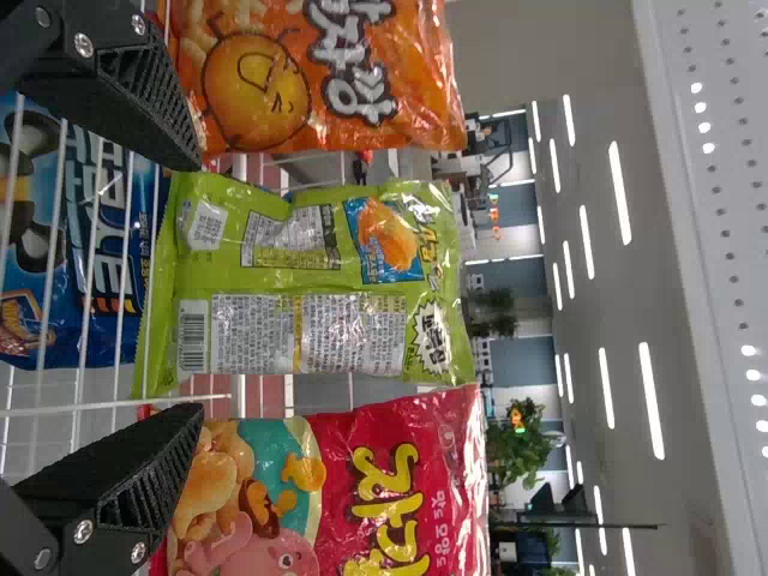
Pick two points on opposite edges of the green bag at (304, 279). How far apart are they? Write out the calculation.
True span ~ 21.1 cm
Edges: (149, 285), (458, 274)
Span in pixels = sqrt((458 - 149)**2 + (285 - 274)**2) = 309 px
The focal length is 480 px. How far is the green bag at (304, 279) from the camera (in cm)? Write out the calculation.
Depth = focal length * true span / span in pixels = 480 * 21.1 / 309 = 32.8 cm
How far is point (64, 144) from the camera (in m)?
0.324
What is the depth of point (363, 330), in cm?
31.8
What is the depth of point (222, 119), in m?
0.338
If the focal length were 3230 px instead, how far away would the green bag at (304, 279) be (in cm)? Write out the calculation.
Depth = focal length * true span / span in pixels = 3230 * 21.1 / 309 = 220.6 cm
